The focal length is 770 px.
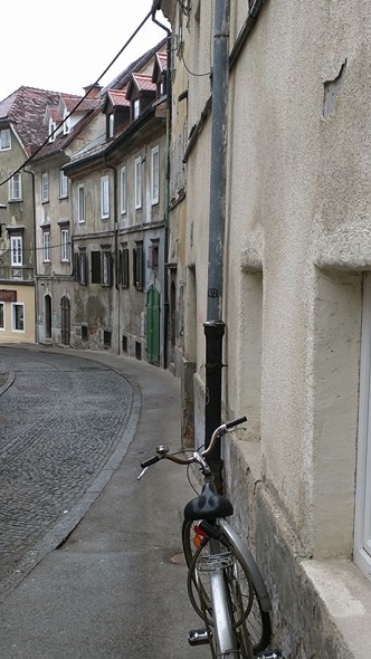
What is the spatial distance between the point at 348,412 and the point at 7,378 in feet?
54.0

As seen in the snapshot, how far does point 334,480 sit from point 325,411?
0.30m

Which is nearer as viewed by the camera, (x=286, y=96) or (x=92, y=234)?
(x=286, y=96)

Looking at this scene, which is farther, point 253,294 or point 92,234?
point 92,234

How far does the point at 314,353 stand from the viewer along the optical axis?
3.24 m

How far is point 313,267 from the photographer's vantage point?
3.27 metres

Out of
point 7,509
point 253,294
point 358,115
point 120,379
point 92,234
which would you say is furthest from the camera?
point 92,234

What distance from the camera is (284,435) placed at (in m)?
3.91

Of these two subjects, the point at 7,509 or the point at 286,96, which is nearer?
the point at 286,96

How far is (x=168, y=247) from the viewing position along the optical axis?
23392 millimetres

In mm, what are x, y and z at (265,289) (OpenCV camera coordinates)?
(465, -229, 4528)

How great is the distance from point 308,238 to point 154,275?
2222cm

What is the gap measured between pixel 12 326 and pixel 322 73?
4255cm

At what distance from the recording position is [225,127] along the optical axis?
6.41 m

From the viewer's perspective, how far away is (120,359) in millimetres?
28300

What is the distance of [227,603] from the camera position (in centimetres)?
315

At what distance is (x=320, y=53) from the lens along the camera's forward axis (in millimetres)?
3209

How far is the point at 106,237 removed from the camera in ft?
104

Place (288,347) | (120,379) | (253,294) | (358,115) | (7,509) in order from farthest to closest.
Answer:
(120,379)
(7,509)
(253,294)
(288,347)
(358,115)

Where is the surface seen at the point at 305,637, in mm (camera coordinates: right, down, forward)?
(502, 1286, 3163)

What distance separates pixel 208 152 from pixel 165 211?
15192 millimetres

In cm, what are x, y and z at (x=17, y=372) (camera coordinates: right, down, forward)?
(-461, 118, 2095)

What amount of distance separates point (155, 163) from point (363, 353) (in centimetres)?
2204
